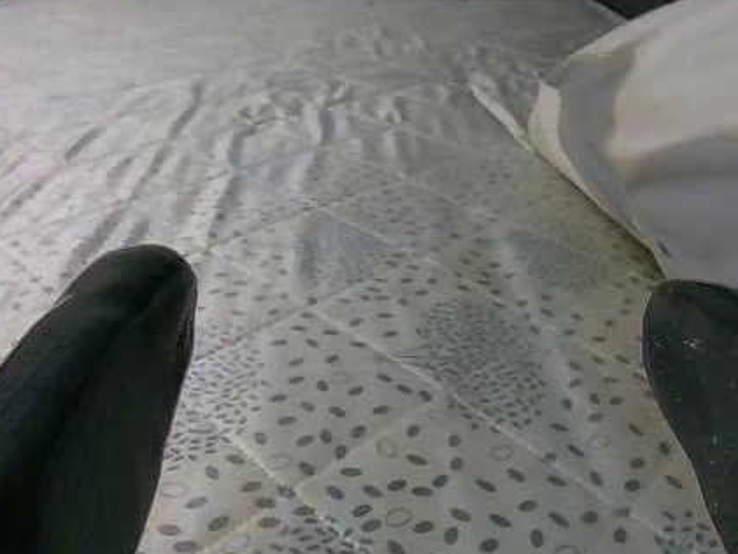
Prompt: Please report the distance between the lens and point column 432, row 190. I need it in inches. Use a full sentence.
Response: Point column 432, row 190 appears at a camera distance of 22.8 in.

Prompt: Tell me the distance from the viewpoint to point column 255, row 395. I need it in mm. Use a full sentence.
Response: The camera sees point column 255, row 395 at a depth of 352 mm.

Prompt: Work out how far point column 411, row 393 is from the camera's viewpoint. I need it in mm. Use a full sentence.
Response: Point column 411, row 393 has a depth from the camera of 359 mm.

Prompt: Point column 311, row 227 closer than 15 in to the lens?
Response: No

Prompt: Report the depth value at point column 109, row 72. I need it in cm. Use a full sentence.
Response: Measured from the camera, point column 109, row 72 is 84.0 cm away.

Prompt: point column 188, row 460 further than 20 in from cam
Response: No

